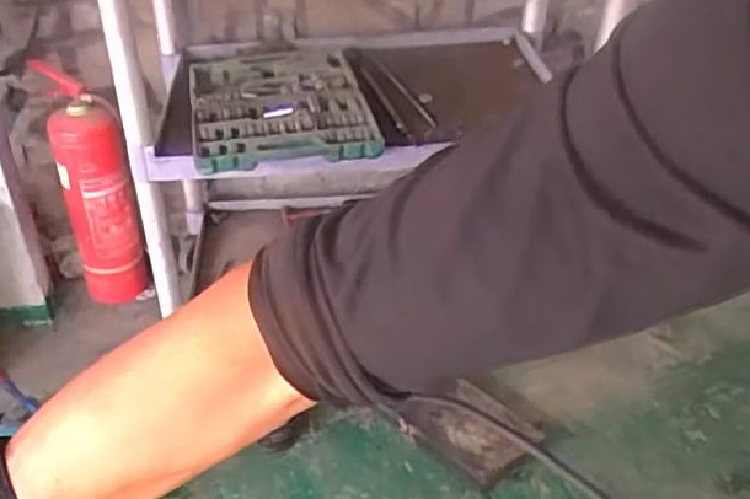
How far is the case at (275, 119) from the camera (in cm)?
124.8
